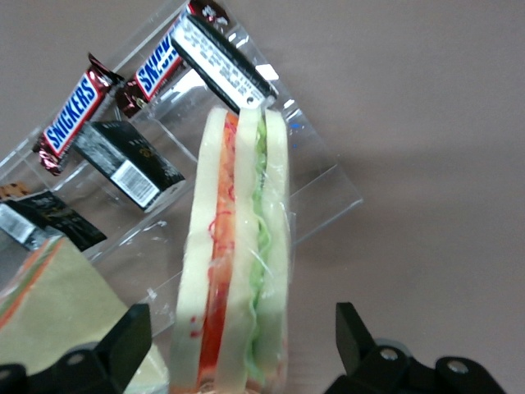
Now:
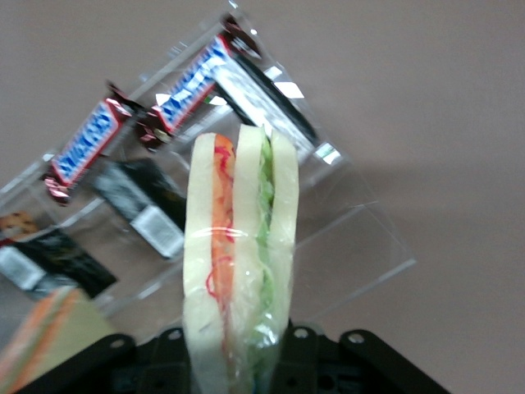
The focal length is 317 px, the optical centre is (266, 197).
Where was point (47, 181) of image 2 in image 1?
[41, 153]
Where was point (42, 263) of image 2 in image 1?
[34, 219]
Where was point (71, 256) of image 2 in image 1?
[62, 214]
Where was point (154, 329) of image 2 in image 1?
[148, 289]
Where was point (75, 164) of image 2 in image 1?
[65, 135]
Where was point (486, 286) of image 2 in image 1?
[455, 238]
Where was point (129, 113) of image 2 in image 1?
[110, 84]
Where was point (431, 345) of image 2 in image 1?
[404, 295]
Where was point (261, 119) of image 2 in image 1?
[218, 76]
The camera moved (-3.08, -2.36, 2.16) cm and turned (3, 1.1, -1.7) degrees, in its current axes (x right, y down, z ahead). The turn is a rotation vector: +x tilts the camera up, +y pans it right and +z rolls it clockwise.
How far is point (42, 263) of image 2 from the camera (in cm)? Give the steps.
In image 1: (34, 219)
Lens distortion: small
Without the rotation = (34, 219) rotated by (-3, -1.1, 1.7) degrees = (23, 229)
Parallax in y = 229 - 263 = -34 px
Pixels from centre = 229 - 197 = 32 px
Depth = (focal length · move down - pixels from centre · move ahead) / parallax = (317 · (-2.36) - 32 · 2.16) / (-34) = (-748.12 - 69.12) / (-34) = -817.24 / (-34) = 24.0 cm
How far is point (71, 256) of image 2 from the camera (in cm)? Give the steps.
In image 1: (62, 214)
Lens distortion: small
Without the rotation = (62, 214) rotated by (-3, -1.1, 1.7) degrees = (52, 225)
Parallax in y = 225 - 256 = -31 px
Pixels from centre = 225 - 197 = 28 px
Depth = (focal length · move down - pixels from centre · move ahead) / parallax = (317 · (-2.36) - 28 · 2.16) / (-31) = (-748.12 - 60.48) / (-31) = -808.6 / (-31) = 26.1 cm
